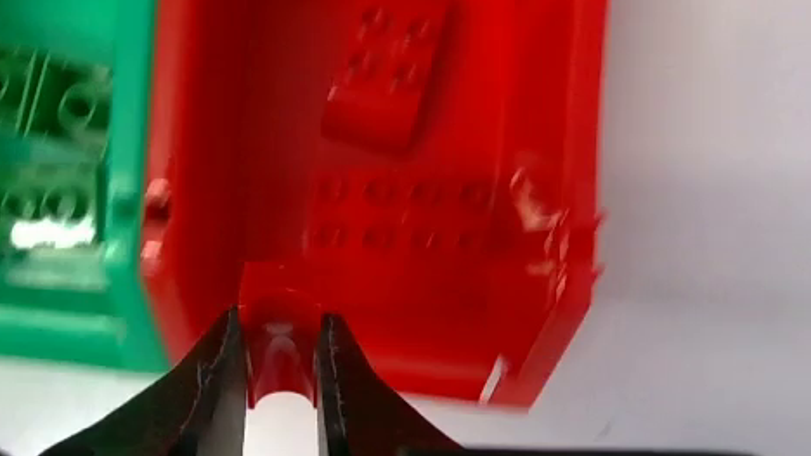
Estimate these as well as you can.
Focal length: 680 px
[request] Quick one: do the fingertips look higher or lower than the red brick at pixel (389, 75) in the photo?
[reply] lower
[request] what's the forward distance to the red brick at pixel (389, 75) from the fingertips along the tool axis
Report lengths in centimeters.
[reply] 11.7 cm
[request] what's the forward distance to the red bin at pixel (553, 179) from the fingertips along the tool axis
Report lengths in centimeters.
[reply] 5.2 cm
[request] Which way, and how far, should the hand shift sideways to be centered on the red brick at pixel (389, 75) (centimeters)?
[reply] 3.3 cm to the right
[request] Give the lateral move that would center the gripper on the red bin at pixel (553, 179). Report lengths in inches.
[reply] 2.8 in to the right
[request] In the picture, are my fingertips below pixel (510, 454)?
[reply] no
